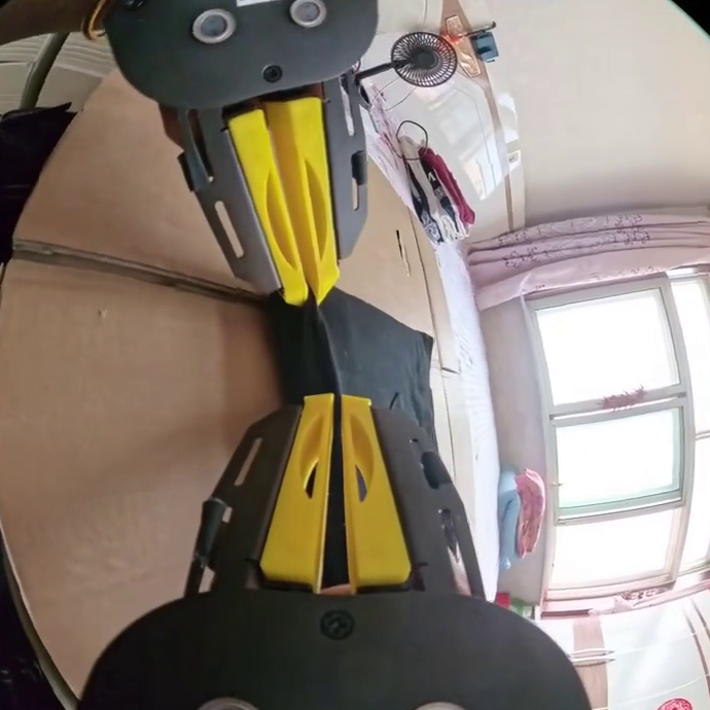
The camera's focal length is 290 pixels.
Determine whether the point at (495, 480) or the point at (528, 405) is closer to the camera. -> The point at (495, 480)
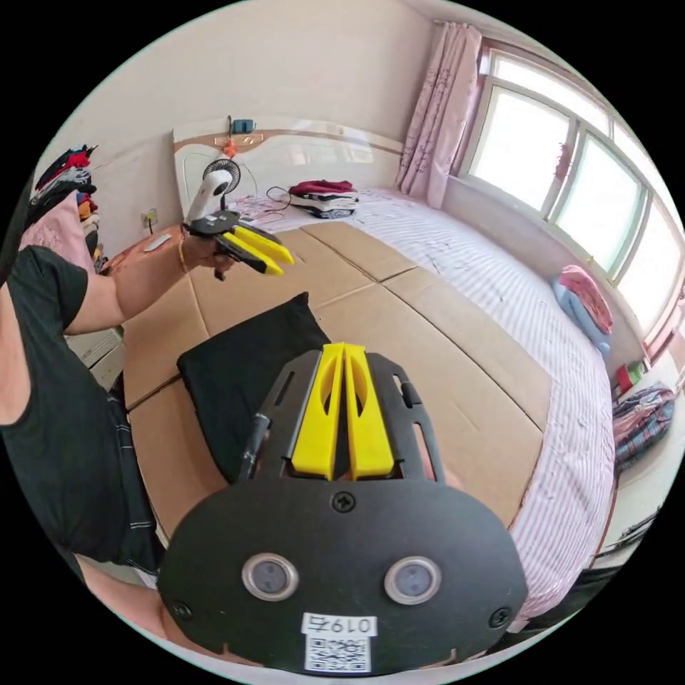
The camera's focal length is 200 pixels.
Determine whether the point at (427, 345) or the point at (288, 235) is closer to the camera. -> The point at (427, 345)
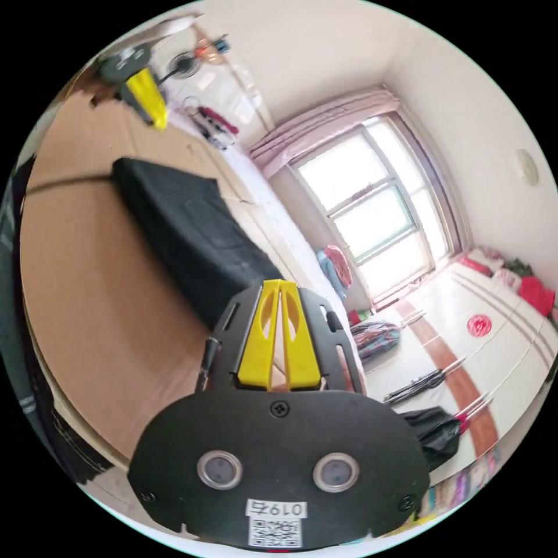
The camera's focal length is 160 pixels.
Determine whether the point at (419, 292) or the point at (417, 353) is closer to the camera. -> The point at (417, 353)
